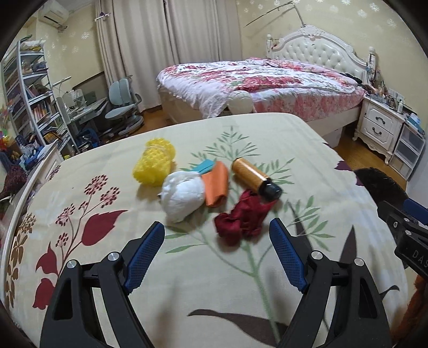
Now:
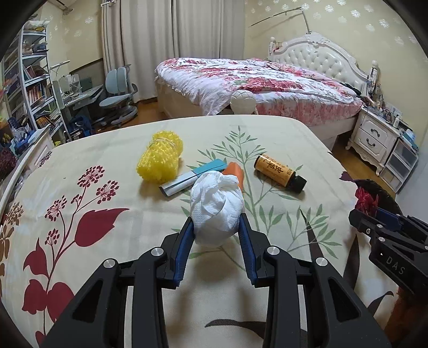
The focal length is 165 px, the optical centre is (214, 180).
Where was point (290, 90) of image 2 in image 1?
[288, 86]
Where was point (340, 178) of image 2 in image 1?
[336, 168]
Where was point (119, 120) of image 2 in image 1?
[126, 130]
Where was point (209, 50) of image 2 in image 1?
[208, 54]
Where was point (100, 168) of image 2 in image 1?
[104, 176]
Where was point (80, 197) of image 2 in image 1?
[86, 203]
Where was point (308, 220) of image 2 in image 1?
[297, 212]
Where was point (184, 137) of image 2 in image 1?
[176, 142]
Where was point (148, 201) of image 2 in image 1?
[143, 202]
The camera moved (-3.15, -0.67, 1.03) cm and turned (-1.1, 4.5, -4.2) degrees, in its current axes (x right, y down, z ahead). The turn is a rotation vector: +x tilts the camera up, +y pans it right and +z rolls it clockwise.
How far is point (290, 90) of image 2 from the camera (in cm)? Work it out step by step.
Same point in image 1: (288, 86)
Lens distortion: too large to triangulate
Depth by eye: about 68.4 cm
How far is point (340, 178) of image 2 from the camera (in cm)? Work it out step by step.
Same point in image 1: (336, 168)
Lens distortion: too large to triangulate
Depth by eye: about 21.5 cm
